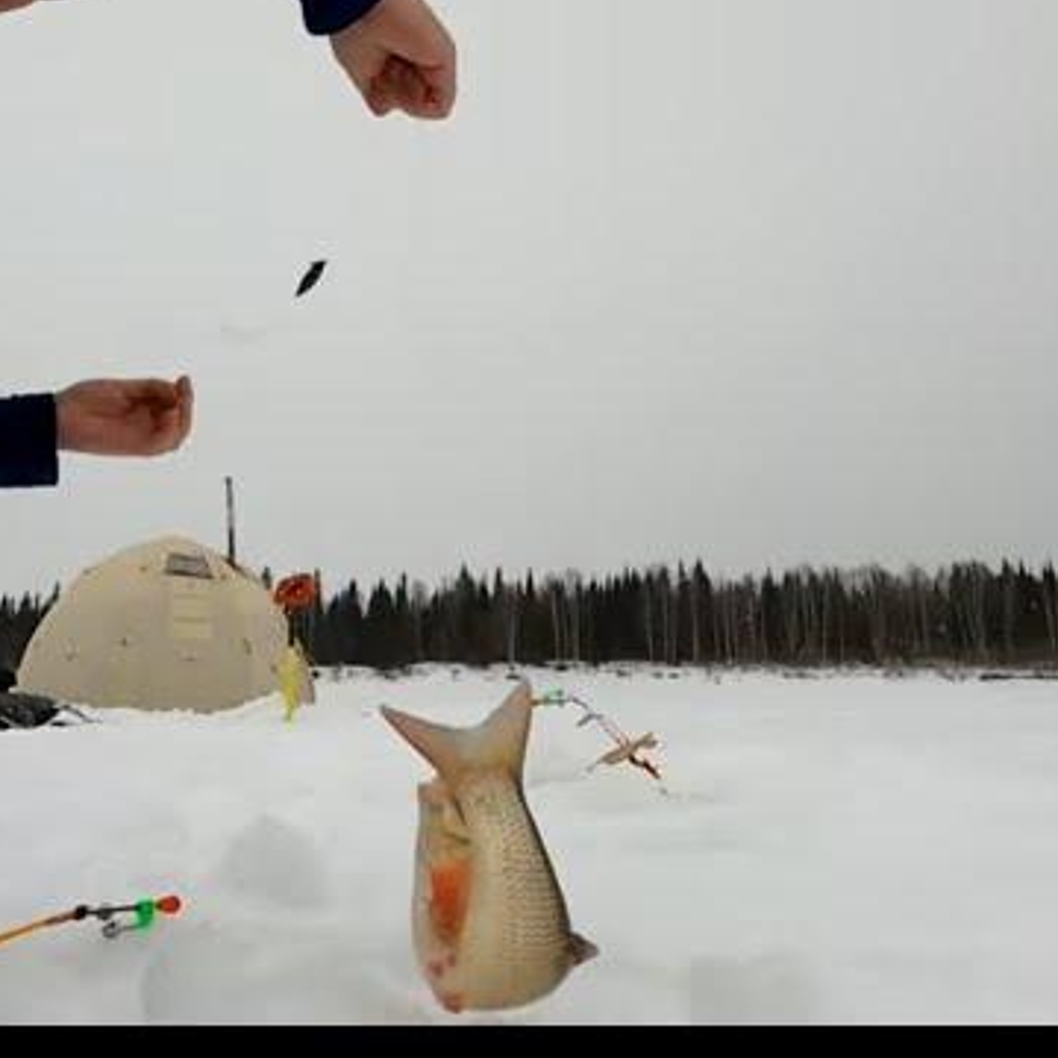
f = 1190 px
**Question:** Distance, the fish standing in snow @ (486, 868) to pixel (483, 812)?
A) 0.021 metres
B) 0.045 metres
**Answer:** B

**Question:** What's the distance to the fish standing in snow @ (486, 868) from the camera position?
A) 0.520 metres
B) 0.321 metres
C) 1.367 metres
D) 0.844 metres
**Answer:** D

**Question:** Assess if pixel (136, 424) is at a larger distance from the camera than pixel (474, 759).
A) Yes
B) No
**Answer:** A

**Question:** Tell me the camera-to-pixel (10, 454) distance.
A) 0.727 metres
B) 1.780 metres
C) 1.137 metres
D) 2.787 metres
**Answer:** C

